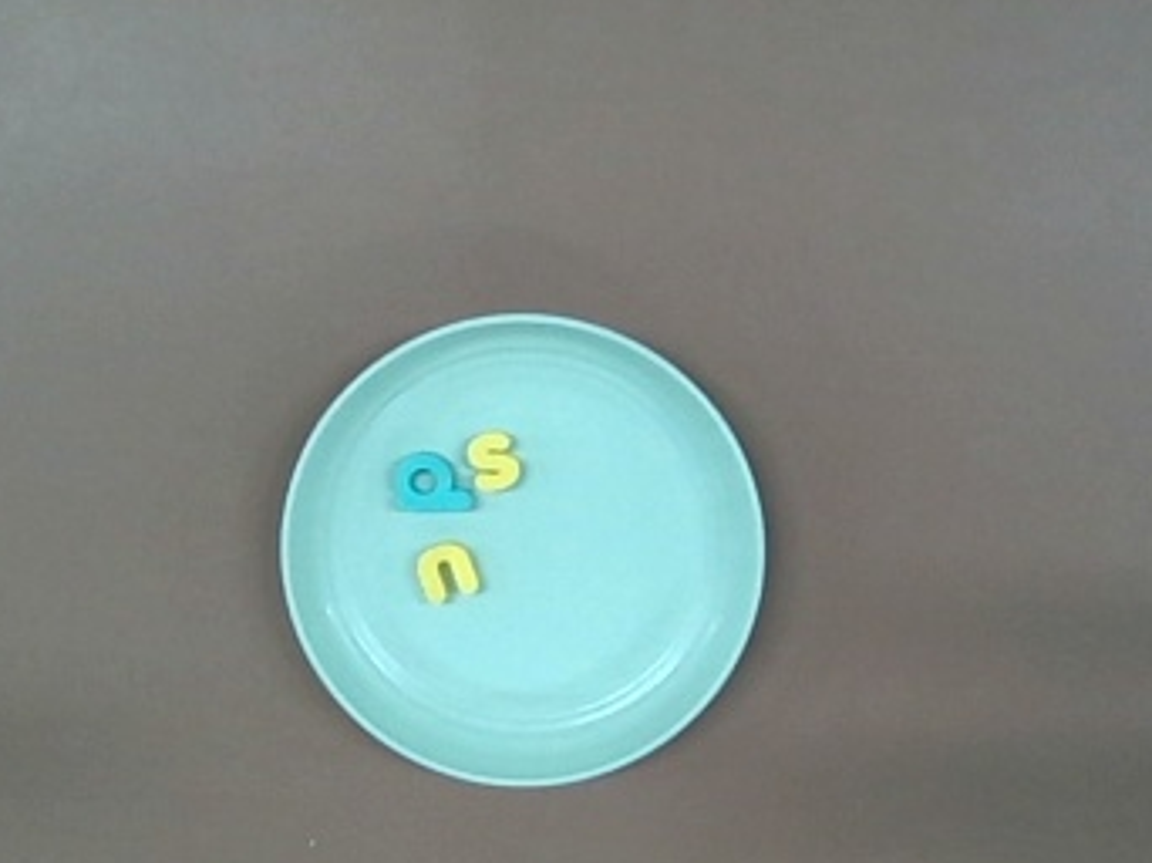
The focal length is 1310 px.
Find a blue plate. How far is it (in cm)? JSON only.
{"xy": [604, 628], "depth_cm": 56.3}
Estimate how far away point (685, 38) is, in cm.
52.5
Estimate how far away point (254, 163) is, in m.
0.533
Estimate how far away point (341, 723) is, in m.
0.576
